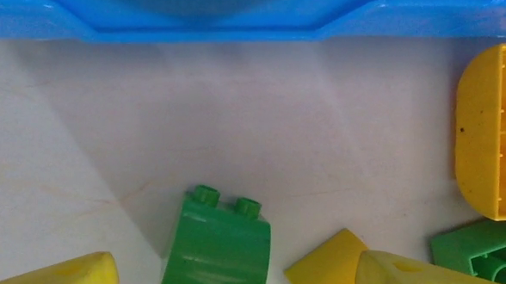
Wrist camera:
In the camera's view, should the gripper head right or left to get from the yellow brick located at (330, 268) to the green two-stud brick located at (214, 256)?
left
Which side should I shove the yellow brick located at (330, 268) from, right or left, so it slides out of the frame across the closer side edge?
left
